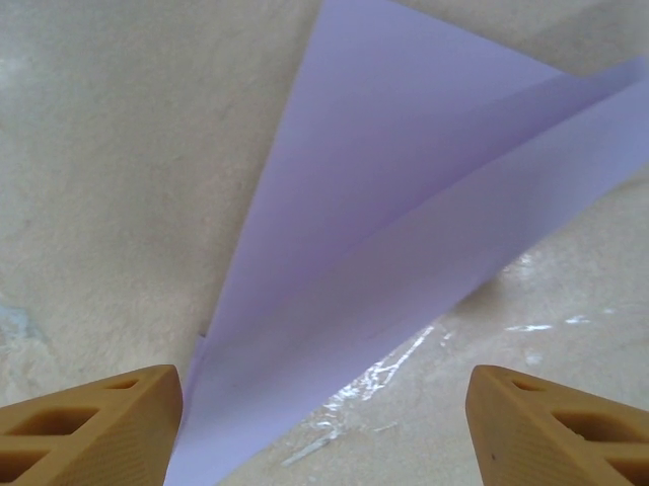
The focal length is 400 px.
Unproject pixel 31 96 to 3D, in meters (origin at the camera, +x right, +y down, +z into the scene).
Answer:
(-0.076, -0.038, 0.103)

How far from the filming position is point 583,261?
0.335 feet

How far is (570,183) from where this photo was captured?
9.5cm

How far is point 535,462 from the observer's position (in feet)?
0.216

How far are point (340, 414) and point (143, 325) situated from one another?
0.068 metres

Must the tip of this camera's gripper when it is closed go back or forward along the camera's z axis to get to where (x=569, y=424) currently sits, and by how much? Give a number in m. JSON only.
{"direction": "back", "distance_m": 0.022}

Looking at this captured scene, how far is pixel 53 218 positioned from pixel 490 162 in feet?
0.396

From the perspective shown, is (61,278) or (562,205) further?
(61,278)

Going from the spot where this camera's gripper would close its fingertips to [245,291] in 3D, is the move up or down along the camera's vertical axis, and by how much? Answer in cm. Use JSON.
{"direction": "up", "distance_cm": 1.9}

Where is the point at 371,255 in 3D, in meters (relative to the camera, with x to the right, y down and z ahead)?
(0.013, 0.004, 0.107)

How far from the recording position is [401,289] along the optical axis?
10.9 centimetres

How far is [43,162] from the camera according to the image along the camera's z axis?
0.358ft

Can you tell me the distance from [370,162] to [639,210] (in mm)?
66

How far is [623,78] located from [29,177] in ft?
0.496

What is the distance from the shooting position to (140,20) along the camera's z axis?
0.094 metres

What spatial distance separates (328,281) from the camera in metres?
0.111

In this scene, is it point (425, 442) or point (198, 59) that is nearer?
point (198, 59)

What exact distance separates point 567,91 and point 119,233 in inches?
4.73

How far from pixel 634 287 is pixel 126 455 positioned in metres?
0.123

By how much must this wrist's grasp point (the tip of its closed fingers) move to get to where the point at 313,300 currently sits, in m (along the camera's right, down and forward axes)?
(-0.003, -0.017, 0.019)

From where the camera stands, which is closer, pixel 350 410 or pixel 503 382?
pixel 503 382

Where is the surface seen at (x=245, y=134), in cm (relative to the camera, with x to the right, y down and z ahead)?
(-1.9, -2.7, 10.1)

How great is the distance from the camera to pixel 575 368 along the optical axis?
0.112 m

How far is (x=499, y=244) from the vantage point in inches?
4.03

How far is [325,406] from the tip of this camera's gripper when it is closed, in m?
0.038
